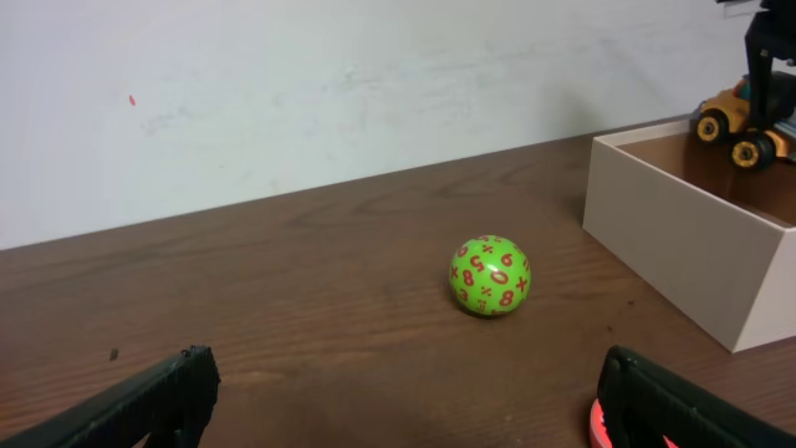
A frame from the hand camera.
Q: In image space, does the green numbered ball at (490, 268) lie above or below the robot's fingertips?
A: In the picture, the green numbered ball at (490, 268) is above the robot's fingertips.
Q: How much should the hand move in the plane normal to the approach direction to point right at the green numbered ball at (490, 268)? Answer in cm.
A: Shift 6.9 centimetres right and 9.4 centimetres down.
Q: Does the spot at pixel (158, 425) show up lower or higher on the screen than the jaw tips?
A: In the camera image, the spot at pixel (158, 425) appears lower than the jaw tips.
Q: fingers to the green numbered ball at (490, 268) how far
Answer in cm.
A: Distance from the fingertips to the green numbered ball at (490, 268): 22.5 centimetres.
